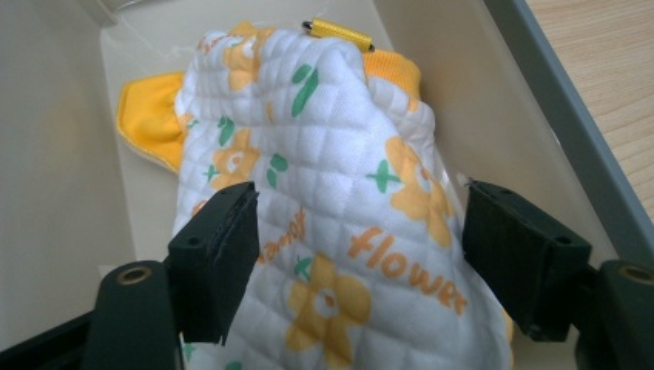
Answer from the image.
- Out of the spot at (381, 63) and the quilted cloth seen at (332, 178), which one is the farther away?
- the spot at (381, 63)
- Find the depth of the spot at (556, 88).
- 11.1 cm
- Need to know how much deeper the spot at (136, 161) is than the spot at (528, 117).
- 6.4 cm
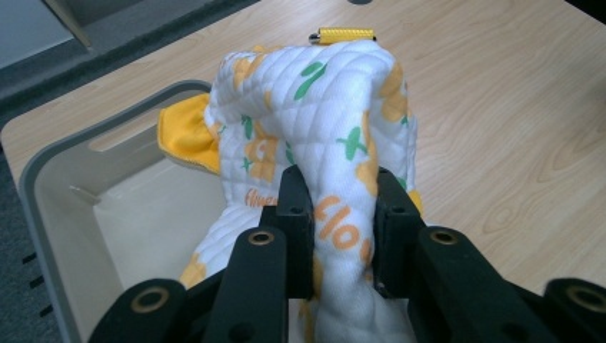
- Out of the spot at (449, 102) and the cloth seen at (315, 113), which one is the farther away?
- the spot at (449, 102)
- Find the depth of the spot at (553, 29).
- 46.0 cm
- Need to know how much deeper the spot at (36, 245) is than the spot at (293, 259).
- 16.9 cm
